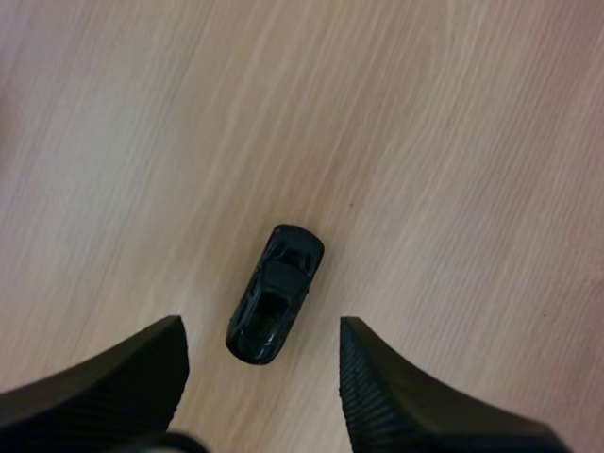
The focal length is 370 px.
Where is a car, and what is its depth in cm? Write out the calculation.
Location: (275, 293)
Edge pixels: (243, 361), (305, 229)
Size in the image = √((305 - 243)² + (361 - 229)²) = 146 px
Physical size ≈ 7.4 cm
Distance = focal length · physical size / size in the image = 370 · 7.4 / 146 = 18.8 cm
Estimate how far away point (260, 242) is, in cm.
20.9
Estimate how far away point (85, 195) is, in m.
0.200
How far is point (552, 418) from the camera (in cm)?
22.9
